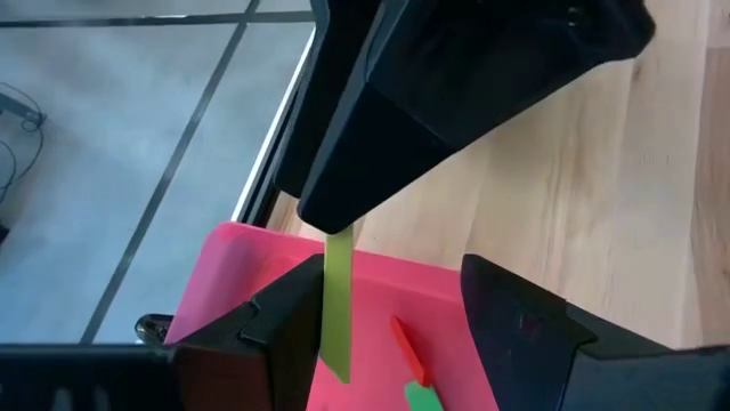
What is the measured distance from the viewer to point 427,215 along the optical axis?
301 millimetres

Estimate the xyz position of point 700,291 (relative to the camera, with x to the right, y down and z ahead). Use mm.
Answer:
(203, 50, 222)

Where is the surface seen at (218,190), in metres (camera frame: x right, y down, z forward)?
(-0.662, -0.083, 1.635)

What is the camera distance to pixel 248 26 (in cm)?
198.6

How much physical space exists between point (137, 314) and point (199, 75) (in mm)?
1239

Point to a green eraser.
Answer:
[424, 397]

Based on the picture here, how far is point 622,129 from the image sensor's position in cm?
27.2

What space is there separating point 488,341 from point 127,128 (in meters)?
2.415

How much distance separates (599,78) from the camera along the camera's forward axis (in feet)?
0.957

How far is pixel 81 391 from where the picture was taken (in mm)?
34

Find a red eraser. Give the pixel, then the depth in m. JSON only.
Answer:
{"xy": [411, 352], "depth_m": 0.255}

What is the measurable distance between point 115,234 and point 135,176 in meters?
0.307

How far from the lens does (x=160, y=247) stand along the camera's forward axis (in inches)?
64.13

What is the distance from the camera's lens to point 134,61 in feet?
7.362

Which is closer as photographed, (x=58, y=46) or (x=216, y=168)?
(x=216, y=168)

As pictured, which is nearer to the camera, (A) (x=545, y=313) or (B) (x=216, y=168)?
(A) (x=545, y=313)

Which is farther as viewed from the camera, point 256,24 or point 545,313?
point 256,24

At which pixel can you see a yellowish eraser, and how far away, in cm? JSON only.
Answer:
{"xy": [339, 303], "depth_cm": 9.5}

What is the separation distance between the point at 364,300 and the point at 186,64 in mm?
2206

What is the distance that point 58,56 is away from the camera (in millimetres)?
2578
